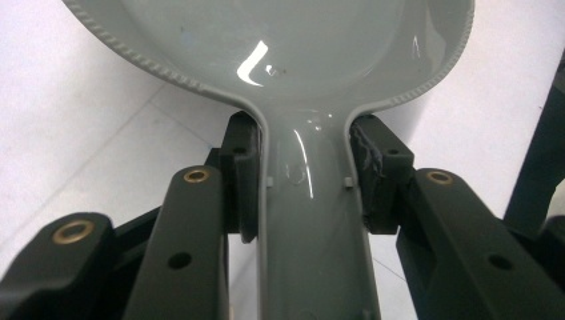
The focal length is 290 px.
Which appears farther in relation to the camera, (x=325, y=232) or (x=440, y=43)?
(x=440, y=43)

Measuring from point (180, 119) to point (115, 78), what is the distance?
4.3 centimetres

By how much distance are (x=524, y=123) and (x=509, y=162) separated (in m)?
0.03

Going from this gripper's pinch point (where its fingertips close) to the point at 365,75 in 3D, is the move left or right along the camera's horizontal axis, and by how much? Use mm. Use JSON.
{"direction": "right", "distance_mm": 34}

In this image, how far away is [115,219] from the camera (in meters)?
0.14

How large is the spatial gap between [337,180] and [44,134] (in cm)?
14.6

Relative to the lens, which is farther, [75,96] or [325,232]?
[75,96]

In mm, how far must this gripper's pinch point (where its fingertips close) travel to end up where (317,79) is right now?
40

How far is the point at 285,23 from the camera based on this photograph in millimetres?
134

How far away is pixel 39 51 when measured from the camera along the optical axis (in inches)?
6.10

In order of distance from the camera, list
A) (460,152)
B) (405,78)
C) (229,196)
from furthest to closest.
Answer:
(460,152)
(405,78)
(229,196)

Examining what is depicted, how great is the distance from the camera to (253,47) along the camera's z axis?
0.13 metres

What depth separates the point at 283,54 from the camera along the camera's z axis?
0.13m

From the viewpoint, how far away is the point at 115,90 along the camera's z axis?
0.15 m

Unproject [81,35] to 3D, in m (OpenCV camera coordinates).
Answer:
(-0.113, -0.070, 0.162)

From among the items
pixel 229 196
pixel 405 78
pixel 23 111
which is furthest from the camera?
pixel 23 111

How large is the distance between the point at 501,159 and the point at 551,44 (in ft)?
0.37

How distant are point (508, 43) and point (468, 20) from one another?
0.389 feet

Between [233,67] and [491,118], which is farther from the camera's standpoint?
[491,118]

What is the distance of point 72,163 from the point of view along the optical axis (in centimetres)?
14.0

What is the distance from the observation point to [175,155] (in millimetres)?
149

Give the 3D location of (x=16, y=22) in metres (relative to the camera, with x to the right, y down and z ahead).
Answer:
(-0.145, -0.076, 0.158)

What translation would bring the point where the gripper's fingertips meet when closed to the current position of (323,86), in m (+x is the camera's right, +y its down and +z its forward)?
(0.013, -0.028, 0.021)

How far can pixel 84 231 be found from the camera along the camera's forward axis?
2.29 inches

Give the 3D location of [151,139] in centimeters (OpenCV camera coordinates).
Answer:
(-6.8, -1.1, 15.0)

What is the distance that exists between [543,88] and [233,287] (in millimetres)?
238

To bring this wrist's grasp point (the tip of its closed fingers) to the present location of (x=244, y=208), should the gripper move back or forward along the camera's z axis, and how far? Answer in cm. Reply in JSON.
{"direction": "back", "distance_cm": 2.5}
